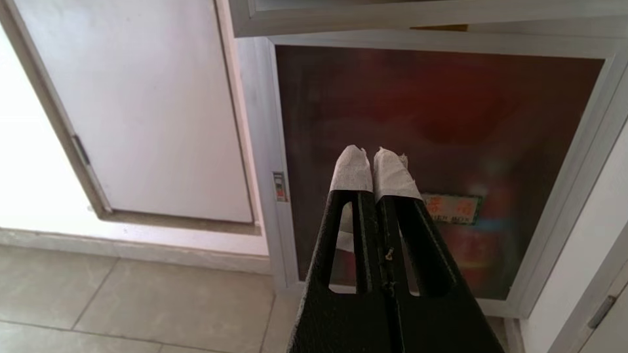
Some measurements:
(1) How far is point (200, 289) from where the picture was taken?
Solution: 1448 millimeters.
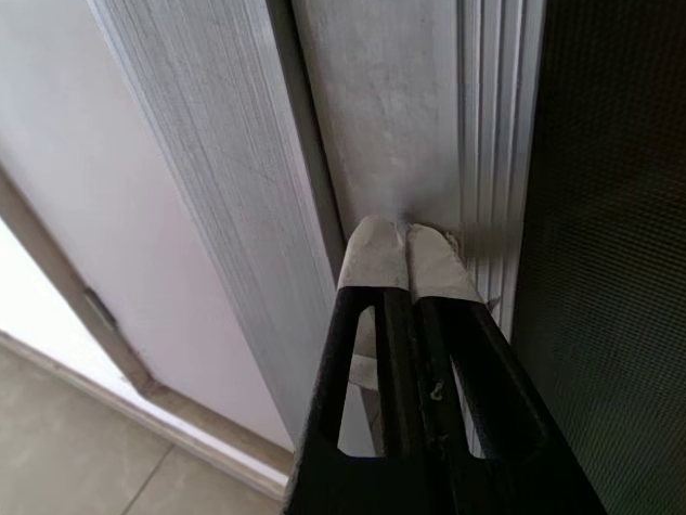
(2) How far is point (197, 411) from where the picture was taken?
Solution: 1244 millimeters.
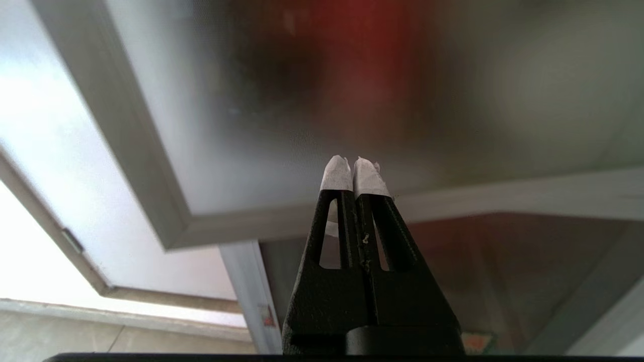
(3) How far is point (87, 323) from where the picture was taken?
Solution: 1242 millimeters.
